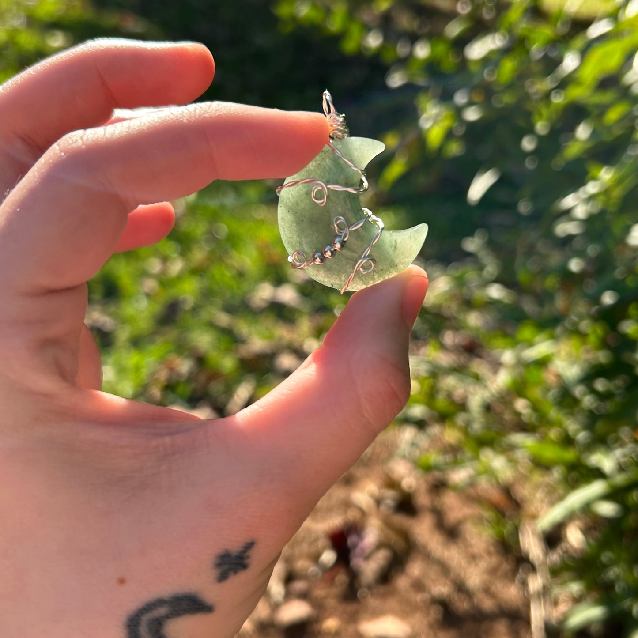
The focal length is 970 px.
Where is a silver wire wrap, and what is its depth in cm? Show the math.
Pixel: (322, 200)
Edge pixels: (328, 90), (341, 293)
Apparent size = √((341 − 328)² + (293 − 90)²) = 203 px
True size ≈ 5.0 cm
Depth = focal length × true size / apparent size = 970 × 5.0 / 203 = 23.9 cm
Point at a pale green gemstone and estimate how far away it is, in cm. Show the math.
Pixel: (319, 219)
Edge pixels: (309, 164), (379, 280)
Apparent size = √((379 − 309)² + (280 − 164)²) = 135 px
True size ≈ 3.4 cm
Depth = focal length × true size / apparent size = 970 × 3.4 / 135 = 24.4 cm
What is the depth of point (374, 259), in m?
0.239
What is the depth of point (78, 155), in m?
0.213
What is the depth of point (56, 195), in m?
0.210
